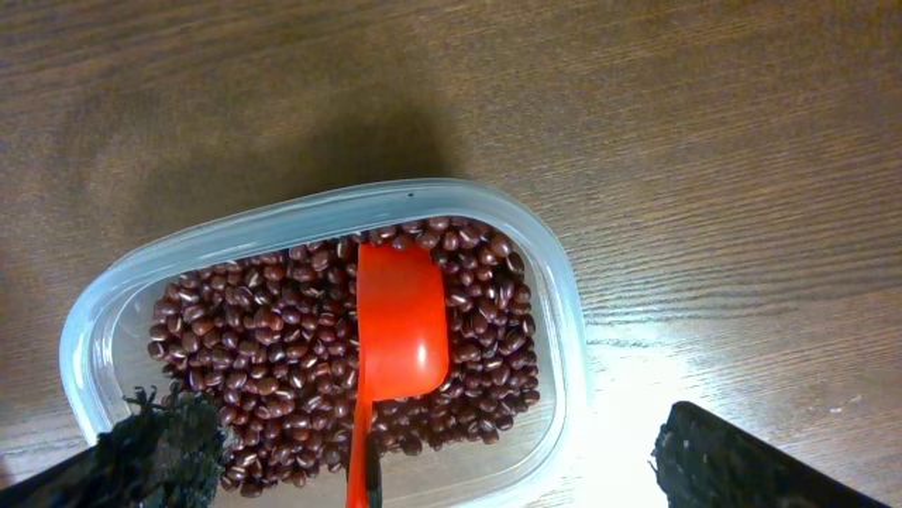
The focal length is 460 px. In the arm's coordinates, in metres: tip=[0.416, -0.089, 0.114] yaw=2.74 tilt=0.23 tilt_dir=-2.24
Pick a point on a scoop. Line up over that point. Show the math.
Scoop: at (402, 330)
Where the gripper would land: (436, 324)
Error right in the image ≈ -0.012 m
Error up in the image ≈ -0.001 m
Image right, in the arm's axes = (cos(yaw), sin(yaw)) = (cos(2.74), sin(2.74)) = (-0.920, 0.391)
Image up, in the arm's axes = (-sin(yaw), cos(yaw)) = (-0.391, -0.920)
Move = error right × image right + error up × image up = -0.012 × (-0.920, 0.391) + (-0.001) × (-0.391, -0.920) = (0.011, -0.004) m
Goal = tip + move = (0.416, -0.089) + (0.011, -0.004) = (0.427, -0.093) m
Length of the move = √(0.011² + (-0.004)²) = 0.012 m
Lined up before moving (within 0.02 m)? 0.012 < 0.02, so yes
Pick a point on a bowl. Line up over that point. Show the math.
Bowl: at (471, 474)
Where the gripper would land: (436, 324)
Error right in the image ≈ 0.013 m
Error up in the image ≈ -0.062 m
Image right, in the arm's axes = (cos(yaw), sin(yaw)) = (cos(2.74), sin(2.74)) = (-0.920, 0.391)
Image up, in the arm's axes = (-sin(yaw), cos(yaw)) = (-0.391, -0.920)
Move = error right × image right + error up × image up = 0.013 × (-0.920, 0.391) + (-0.062) × (-0.391, -0.920) = (0.012, 0.062) m
Goal = tip + move = (0.416, -0.089) + (0.012, 0.062) = (0.428, -0.027) m
Length of the move = √(0.012² + 0.062²) = 0.063 m
Lined up before moving (within 0.02 m)? 0.063 ≥ 0.02, so no
